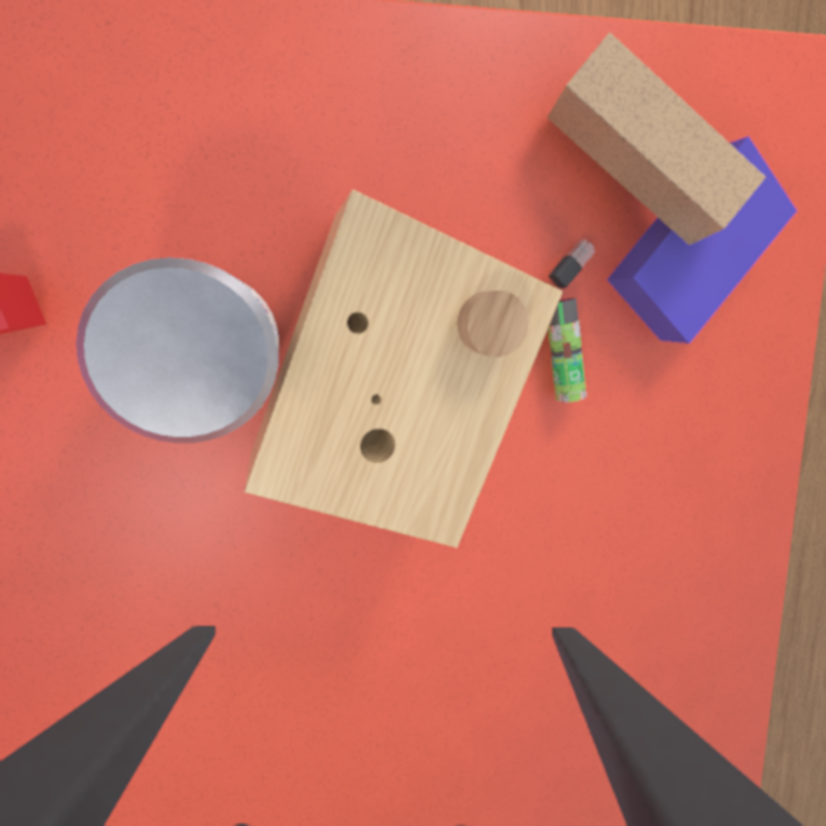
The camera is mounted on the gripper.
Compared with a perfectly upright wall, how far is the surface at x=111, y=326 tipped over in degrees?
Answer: Approx. 90 degrees.
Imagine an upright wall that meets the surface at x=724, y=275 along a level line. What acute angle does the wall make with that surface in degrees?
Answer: Approx. 90 degrees.
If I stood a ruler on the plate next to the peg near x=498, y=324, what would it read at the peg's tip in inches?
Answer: Approx. 0.6 inches.
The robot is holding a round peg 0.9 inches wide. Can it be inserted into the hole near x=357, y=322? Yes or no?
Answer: No.
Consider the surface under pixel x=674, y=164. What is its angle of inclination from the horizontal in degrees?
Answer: Approx. 15 degrees.
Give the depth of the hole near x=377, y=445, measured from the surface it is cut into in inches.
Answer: Approx. 1.3 inches.
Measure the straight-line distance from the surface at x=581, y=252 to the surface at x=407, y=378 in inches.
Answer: Approx. 6.6 inches.
